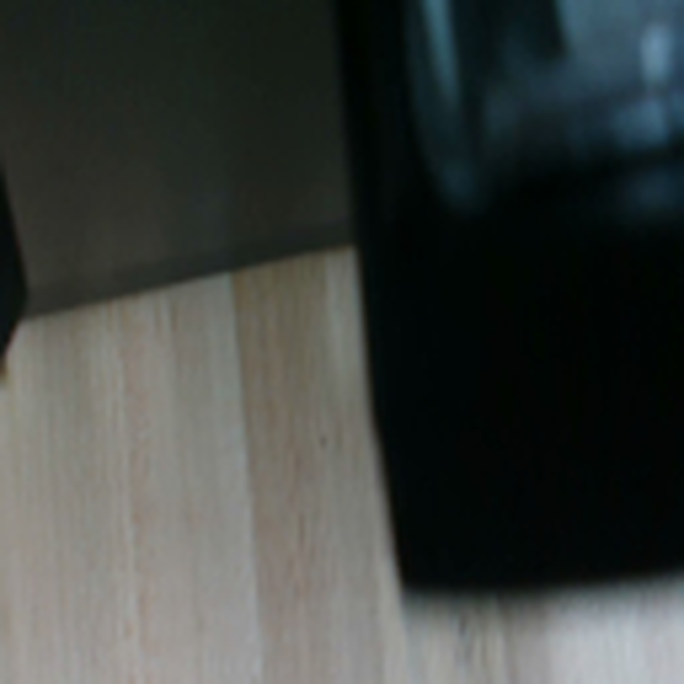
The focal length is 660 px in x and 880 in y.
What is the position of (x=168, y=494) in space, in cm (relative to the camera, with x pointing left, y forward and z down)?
(4.5, 17.2, 3.0)

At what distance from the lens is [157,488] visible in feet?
0.564

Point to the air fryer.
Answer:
[510,296]

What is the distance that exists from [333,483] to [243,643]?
0.038 m

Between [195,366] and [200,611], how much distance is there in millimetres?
47

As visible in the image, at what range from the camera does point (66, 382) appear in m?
0.176

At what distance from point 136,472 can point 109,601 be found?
1.00 inches

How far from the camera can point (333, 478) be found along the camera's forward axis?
0.168 m

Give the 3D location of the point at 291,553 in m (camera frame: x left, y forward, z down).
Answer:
(0.013, 0.168, 0.041)

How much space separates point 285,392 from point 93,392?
5.1 centimetres

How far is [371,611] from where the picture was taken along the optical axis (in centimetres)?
16.6

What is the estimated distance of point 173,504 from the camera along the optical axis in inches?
6.75

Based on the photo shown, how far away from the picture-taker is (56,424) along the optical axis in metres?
0.176

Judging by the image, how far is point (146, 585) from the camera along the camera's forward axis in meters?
0.171

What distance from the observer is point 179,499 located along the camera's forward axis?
17.1 centimetres
